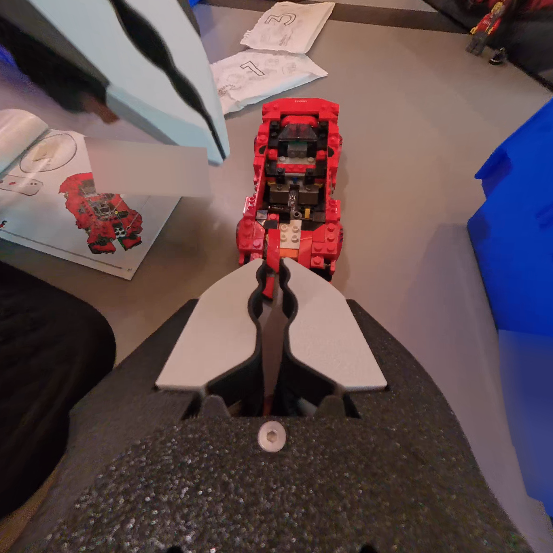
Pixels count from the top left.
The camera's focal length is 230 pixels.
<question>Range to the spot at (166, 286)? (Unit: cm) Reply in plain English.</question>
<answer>Depth: 17.2cm.</answer>
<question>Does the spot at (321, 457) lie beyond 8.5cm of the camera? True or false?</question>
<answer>False.</answer>
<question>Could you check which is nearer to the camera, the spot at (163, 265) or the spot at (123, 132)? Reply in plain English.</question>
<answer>The closer one is the spot at (163, 265).</answer>
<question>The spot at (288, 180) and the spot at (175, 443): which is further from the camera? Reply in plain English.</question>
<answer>the spot at (288, 180)</answer>
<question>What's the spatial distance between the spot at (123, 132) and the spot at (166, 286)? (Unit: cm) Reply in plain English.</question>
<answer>My estimate is 18.1cm.</answer>
